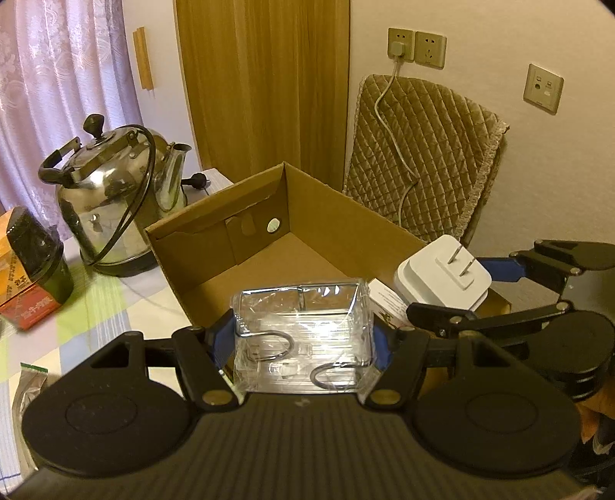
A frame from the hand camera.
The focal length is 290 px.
Check whether the distance from the camera to the point at x=397, y=298 exceeds 0.21 meters. Return a boolean.
Answer: True
From the camera, how far is the white printed carton at pixel x=383, y=297? Tell me briefly.
Answer: Looks like 0.328 meters.
What depth does the camera see the point at x=213, y=342 at? Answer in a sentence.
Answer: I'd estimate 0.103 meters.
From the viewpoint of this shot, is the point at x=336, y=448 under 0.1 meters away? Return a boolean.
Answer: True
Is the point at x=427, y=287 nearer the camera than the point at x=146, y=187 is? Return a boolean.
Answer: True
camera to the point at x=491, y=79 distance pls
Answer in a sentence.
Answer: That's 0.456 meters.
Can you tell how far the point at x=390, y=130 is from the camera? Tell me briefly.
Answer: Approximately 0.693 meters.
